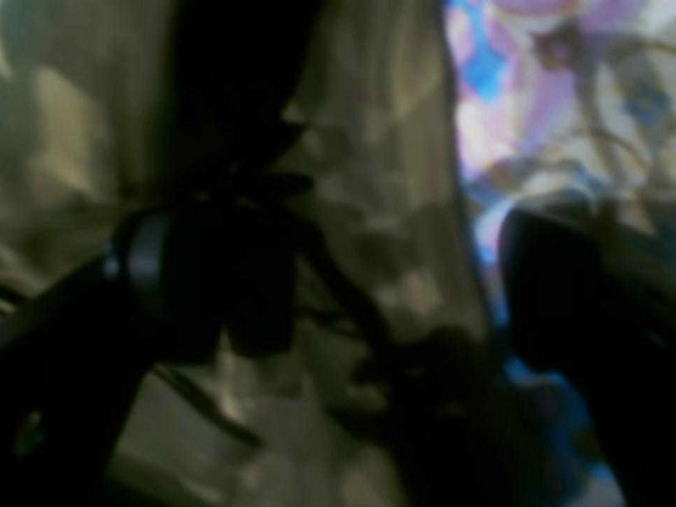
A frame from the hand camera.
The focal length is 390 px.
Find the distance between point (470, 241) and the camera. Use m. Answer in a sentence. The camera is separated from point (470, 241) by 0.102 m.
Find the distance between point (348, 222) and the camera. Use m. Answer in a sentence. The camera is separated from point (348, 222) by 0.108 m.
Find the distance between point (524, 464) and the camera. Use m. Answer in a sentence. The camera is separated from point (524, 464) by 0.103 m.
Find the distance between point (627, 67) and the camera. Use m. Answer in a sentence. The camera is separated from point (627, 67) by 0.121 m.
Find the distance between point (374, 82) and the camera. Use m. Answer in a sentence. The camera is separated from point (374, 82) by 0.105 m.
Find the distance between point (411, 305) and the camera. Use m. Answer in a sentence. The camera is separated from point (411, 305) by 0.106 m.
